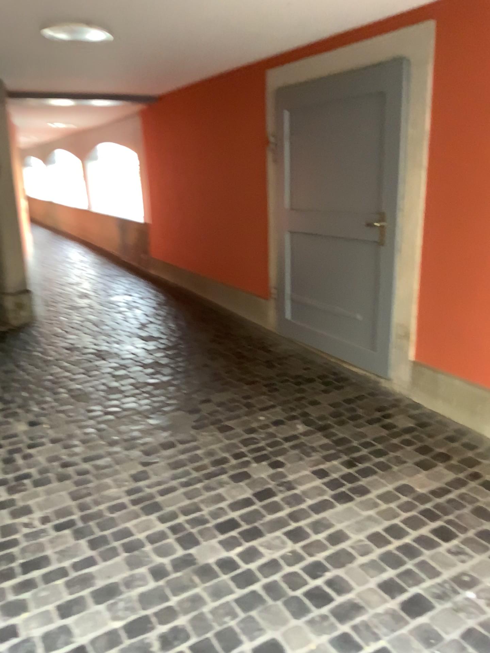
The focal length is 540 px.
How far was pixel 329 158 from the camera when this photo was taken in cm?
355

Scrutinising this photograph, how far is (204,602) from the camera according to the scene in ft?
5.89

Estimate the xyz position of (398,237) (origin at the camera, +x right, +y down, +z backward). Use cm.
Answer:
(88, -51, -313)

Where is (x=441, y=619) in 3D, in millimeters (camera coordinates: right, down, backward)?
(626, 947, -1725)

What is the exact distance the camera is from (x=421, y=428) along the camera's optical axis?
2924 mm

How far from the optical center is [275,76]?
3.90 metres

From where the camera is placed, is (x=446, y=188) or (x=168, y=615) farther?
(x=446, y=188)

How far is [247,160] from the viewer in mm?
4484

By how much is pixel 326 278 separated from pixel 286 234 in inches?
22.6

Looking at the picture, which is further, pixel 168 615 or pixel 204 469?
pixel 204 469

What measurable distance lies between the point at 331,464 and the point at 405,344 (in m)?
1.01

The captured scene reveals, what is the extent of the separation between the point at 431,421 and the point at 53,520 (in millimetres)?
2007

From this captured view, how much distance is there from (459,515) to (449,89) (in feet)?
6.65

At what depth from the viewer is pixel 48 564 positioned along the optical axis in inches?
77.9

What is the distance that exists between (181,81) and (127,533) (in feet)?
13.6

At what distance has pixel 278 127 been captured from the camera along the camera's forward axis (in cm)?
396

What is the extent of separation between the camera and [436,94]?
277cm

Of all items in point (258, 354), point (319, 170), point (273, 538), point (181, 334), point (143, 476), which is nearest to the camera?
point (273, 538)

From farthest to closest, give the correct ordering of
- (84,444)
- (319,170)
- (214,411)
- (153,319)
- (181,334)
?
(153,319) → (181,334) → (319,170) → (214,411) → (84,444)

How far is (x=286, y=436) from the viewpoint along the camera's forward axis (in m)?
2.87

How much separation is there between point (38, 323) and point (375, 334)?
9.82 feet

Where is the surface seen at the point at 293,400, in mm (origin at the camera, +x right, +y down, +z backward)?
(289, 463, -3281)

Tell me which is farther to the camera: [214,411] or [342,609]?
[214,411]
